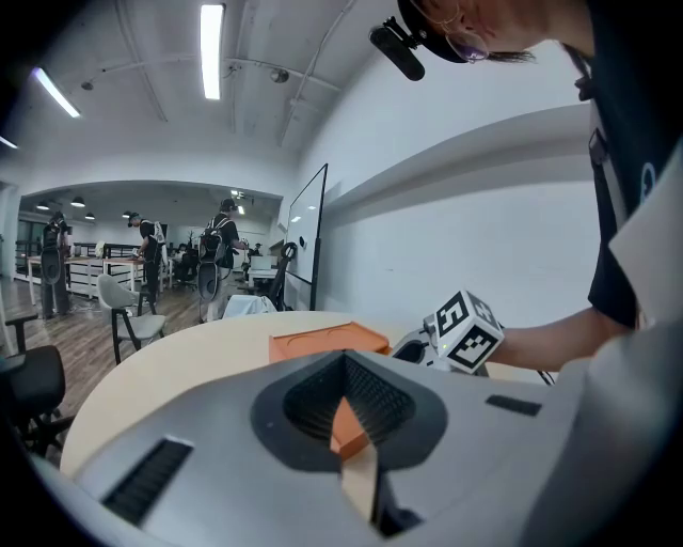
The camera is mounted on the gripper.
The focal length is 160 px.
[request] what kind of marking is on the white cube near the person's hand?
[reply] black and white square marker patterns
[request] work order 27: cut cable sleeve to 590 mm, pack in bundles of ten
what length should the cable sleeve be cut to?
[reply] 590 mm
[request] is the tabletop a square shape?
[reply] no, the tabletop has a rounded edge.
[request] What's the camera's distance to the spot at pixel column 359, row 278, in inches? Answer in JSON.
[reply] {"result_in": 44.6}
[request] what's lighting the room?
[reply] long bright tube lights on the ceiling light the room.
[request] From this vantage point, how far off is the box at column 320, row 344, in inches? Answer in JSON.
[reply] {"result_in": 13.5}
